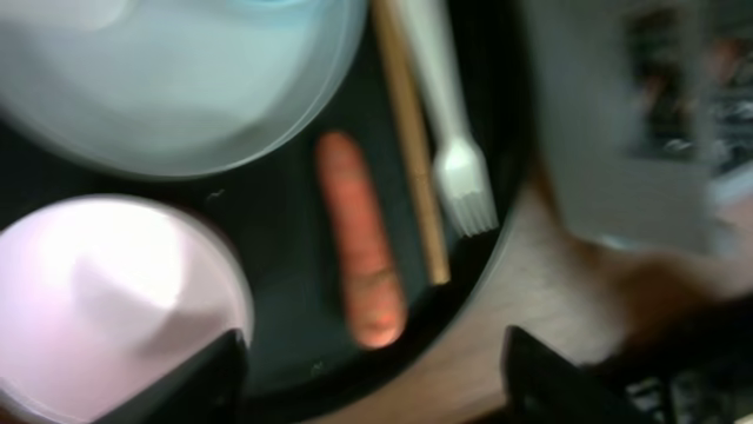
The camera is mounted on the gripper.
Please report the left/right offset of the orange carrot at (372, 292) from the gripper. Give it in centimeters. Just the number. Count right as positive.
Answer:
-0.2
How far ahead, along the approach direction, is the orange carrot at (372, 292) from the gripper fingers in centimeters? Just the number.
Answer:
10.1
Calculate the tool-frame translation, excluding approach, that aligns the gripper with the wooden chopstick at (406, 105). Give it in centimeters. Just the number. Count right and up as positive.
Answer:
(+1.7, +3.1)
